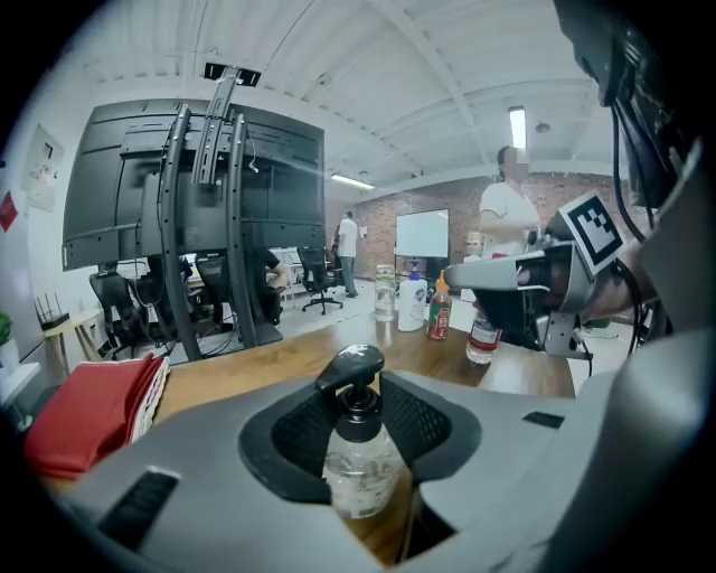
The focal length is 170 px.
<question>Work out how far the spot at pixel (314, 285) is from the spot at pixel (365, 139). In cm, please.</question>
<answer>I'd say 260.6 centimetres.</answer>
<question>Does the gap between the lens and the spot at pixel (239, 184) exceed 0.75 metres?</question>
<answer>no</answer>
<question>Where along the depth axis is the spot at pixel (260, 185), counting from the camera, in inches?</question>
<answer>Around 23.6 inches.</answer>
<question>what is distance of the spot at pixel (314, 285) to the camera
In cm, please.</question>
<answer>Maybe 255.2 centimetres.</answer>
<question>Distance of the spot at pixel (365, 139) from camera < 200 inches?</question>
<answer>yes</answer>
